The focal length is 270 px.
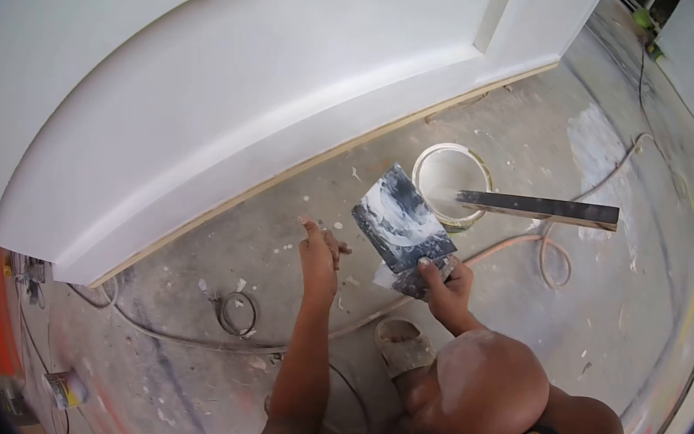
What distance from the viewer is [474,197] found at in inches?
18.05

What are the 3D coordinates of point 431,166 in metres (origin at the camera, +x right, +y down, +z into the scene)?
(0.198, -0.116, 0.596)

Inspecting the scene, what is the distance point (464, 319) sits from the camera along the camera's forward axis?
1.193ft

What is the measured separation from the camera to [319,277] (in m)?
0.41

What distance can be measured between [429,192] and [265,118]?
1.231ft

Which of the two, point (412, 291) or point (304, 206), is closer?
point (412, 291)

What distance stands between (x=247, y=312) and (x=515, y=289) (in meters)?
0.70

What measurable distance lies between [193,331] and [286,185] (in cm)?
48.1

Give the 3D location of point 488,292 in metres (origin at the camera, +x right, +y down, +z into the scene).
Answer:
(0.364, 0.202, 0.607)

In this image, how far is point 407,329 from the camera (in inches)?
22.37

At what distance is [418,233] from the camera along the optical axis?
0.37m

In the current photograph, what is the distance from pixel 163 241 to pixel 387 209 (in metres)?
0.56

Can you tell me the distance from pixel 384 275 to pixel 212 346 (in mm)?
508

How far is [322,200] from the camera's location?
0.68 m

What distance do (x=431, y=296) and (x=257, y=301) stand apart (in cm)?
43.9

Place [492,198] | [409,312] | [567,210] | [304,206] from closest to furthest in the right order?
[567,210] < [492,198] < [409,312] < [304,206]

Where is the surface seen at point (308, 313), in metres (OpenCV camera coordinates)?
(-0.060, 0.151, 0.398)

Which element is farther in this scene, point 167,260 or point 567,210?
point 167,260

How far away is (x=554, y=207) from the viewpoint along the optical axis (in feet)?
1.06

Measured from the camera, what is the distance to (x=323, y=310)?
1.371 ft

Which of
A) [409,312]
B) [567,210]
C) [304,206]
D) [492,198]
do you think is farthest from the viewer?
[304,206]

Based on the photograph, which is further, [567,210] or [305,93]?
[305,93]

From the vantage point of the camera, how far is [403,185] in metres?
0.37
